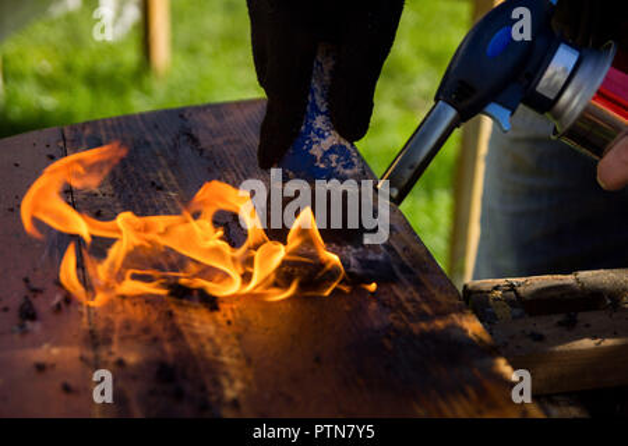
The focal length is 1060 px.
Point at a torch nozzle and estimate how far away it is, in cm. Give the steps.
Position in the image: (420, 151)
Endpoints: (391, 200), (451, 106)
Span in the image = sqrt((451 - 391)^2 + (200 - 106)^2) = 112 px
Physical span ≈ 6.3 cm
Distance from the camera = focal length * physical span / span in the image = 1060 * 6.3 / 112 = 59.6 cm
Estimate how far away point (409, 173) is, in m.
0.597
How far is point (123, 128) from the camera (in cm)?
74.5
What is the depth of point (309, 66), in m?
0.603
